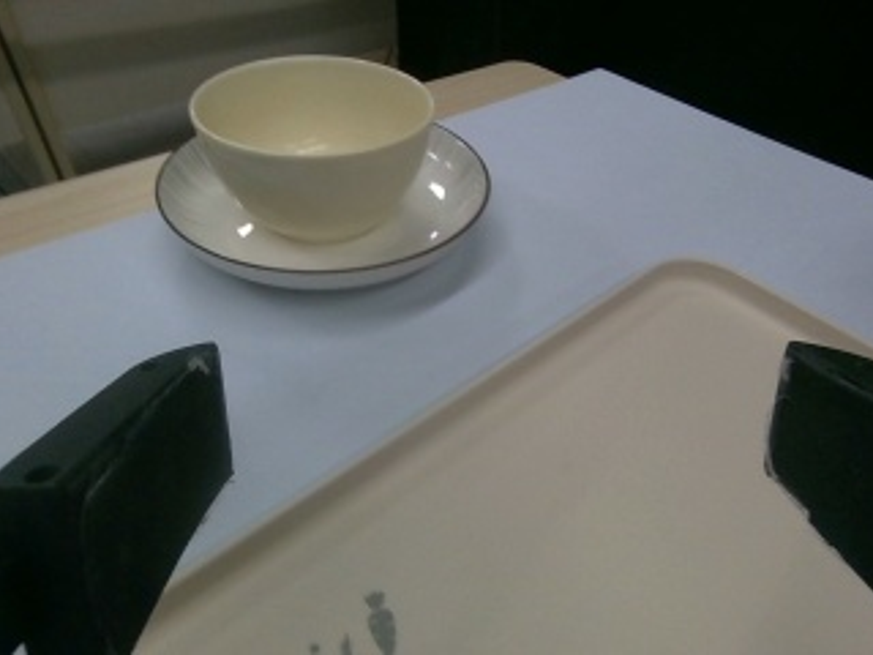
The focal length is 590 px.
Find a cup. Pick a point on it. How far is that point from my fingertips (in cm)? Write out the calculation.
Where the fingertips would meet: pixel (487, 367), depth ≈ 11.4 cm
Cup: pixel (309, 121), depth ≈ 35.4 cm
Ahead = object depth − fingertip depth = 35.4 − 11.4 = 24.0 cm
Right of the fingertips ≈ -8.6 cm
Down from the fingertips ≈ -13.1 cm
Straight-line distance = √(ahead² + right² + down²) = √(24.0² + (-8.6)² + (-13.1)²) = 28.7 cm
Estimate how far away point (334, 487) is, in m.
0.211
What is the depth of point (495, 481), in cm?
22.7
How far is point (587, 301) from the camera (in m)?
0.313
